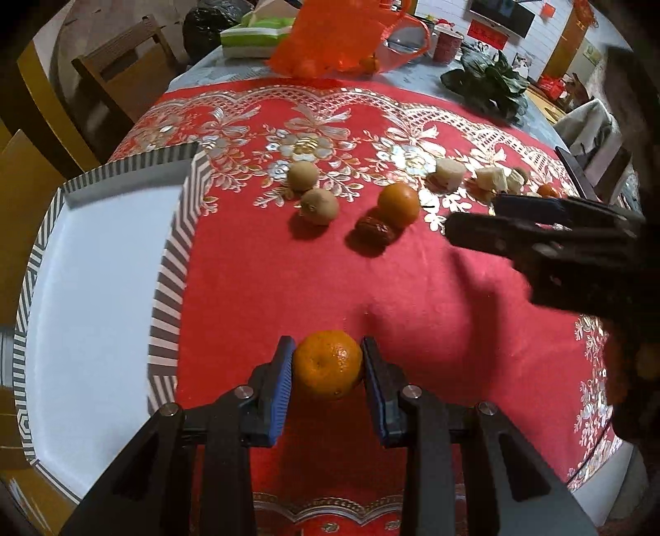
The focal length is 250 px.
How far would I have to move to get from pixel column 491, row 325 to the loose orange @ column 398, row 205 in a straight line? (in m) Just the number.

0.119

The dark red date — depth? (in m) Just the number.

0.172

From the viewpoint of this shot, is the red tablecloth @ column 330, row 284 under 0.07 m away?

no

